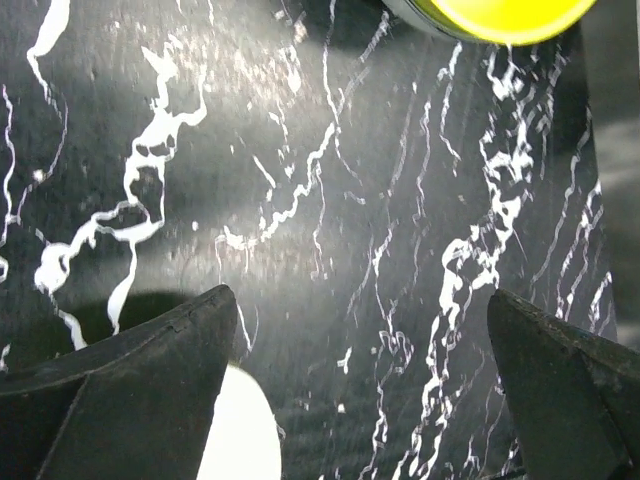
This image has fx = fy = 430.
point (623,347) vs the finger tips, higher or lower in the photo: lower
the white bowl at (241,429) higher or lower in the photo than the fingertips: lower
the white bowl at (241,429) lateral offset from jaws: 5.3 cm left
